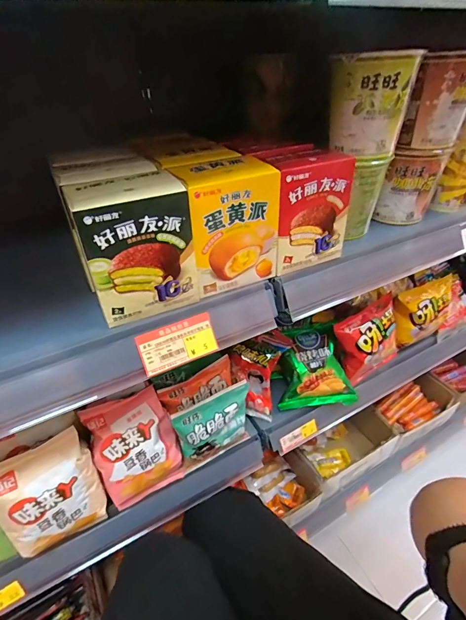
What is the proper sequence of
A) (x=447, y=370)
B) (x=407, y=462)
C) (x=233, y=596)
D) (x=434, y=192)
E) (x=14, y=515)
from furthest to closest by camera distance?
(x=447, y=370)
(x=407, y=462)
(x=434, y=192)
(x=233, y=596)
(x=14, y=515)

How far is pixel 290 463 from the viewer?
2.462 ft

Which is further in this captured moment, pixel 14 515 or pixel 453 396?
pixel 453 396

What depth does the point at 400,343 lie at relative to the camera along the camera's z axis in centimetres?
60.2

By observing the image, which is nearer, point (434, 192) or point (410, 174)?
point (410, 174)

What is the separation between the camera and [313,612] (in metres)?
0.389

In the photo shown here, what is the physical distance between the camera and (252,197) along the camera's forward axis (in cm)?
30.1

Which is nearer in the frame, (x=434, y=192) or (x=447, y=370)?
(x=434, y=192)

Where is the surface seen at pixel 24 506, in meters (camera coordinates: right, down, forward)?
(-0.204, 0.193, 0.343)

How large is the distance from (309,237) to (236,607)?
0.412 meters

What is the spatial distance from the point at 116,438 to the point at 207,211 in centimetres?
27.8

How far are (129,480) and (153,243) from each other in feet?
0.962

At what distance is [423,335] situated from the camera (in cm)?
59.4

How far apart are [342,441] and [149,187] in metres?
0.754

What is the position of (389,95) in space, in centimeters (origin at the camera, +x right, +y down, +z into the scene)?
(14.3, -19.6, 32.0)

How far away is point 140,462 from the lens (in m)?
0.415

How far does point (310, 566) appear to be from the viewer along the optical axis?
1.422ft

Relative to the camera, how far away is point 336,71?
0.327 metres

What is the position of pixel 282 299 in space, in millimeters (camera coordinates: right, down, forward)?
(52, -11, 365)

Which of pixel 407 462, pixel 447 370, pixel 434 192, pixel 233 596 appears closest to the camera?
pixel 233 596

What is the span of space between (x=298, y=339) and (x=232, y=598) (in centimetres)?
33.5

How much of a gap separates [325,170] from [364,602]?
47.7 cm

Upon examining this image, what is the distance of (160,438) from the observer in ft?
1.412
